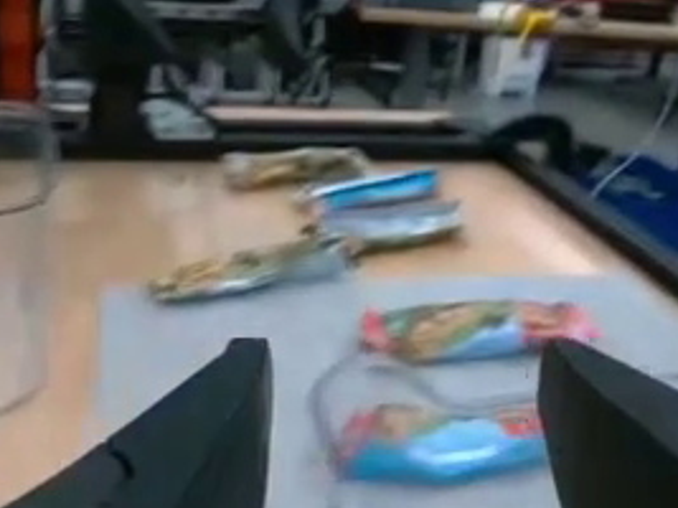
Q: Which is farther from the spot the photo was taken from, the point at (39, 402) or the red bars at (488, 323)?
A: the red bars at (488, 323)
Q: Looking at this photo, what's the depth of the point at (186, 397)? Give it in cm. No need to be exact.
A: around 9 centimetres
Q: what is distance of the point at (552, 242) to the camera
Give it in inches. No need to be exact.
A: around 25 inches
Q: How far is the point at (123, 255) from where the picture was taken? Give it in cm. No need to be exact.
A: around 54 centimetres
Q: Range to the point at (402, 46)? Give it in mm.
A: around 2816 millimetres
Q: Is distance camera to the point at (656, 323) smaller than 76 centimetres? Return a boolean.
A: true
